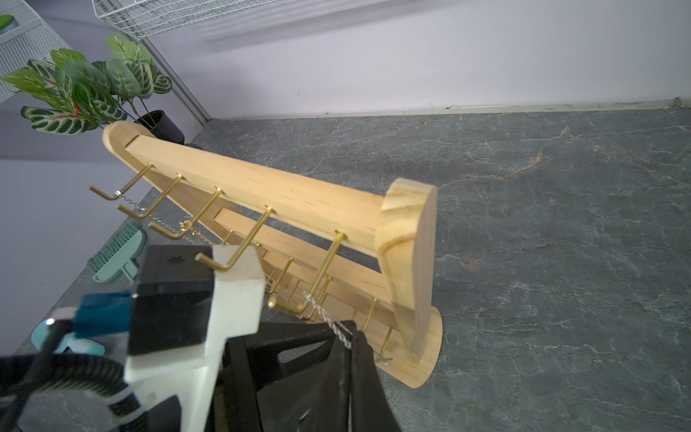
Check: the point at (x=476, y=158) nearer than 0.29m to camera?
Nope.
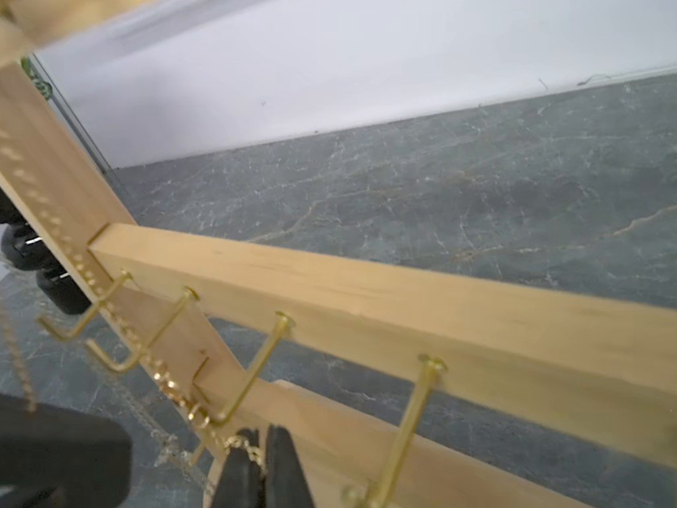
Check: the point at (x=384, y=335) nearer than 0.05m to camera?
Nope.
